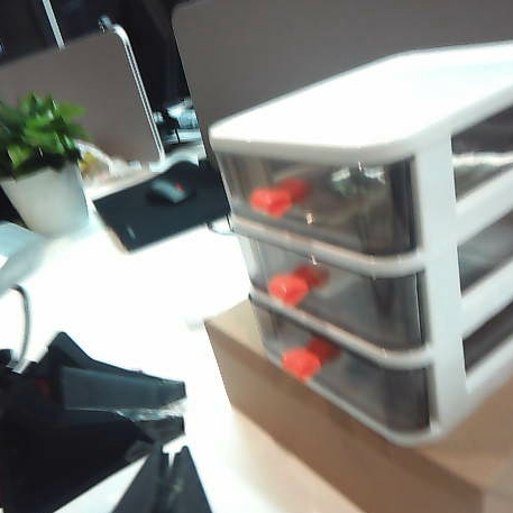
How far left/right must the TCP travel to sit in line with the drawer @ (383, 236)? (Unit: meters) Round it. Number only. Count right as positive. +0.08
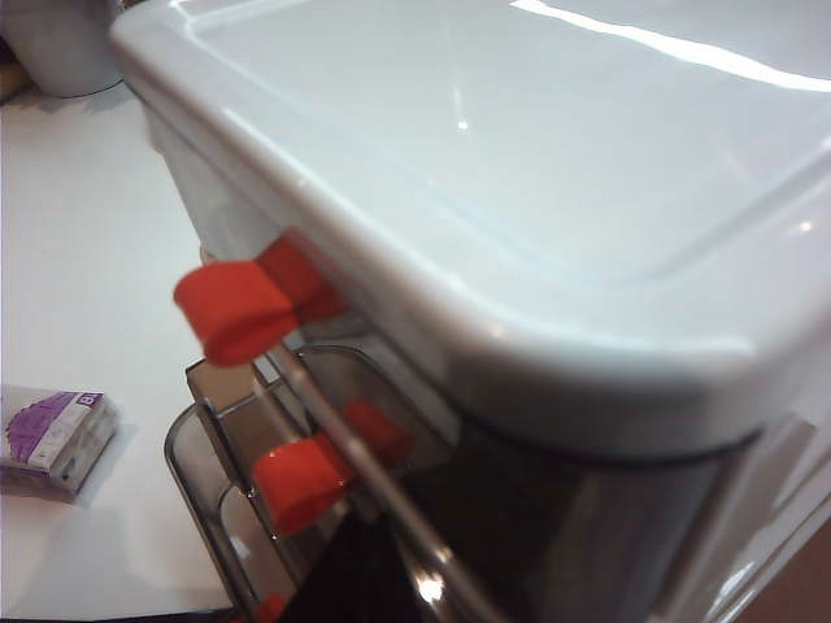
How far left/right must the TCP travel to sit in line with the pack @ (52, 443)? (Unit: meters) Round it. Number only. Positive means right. -0.19
